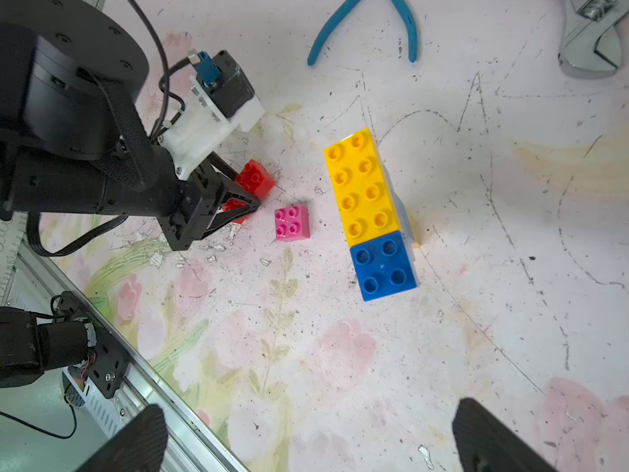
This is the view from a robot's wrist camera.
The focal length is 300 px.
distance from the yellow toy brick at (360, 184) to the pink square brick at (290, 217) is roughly 5 in
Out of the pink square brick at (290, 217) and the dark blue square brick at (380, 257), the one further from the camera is the pink square brick.
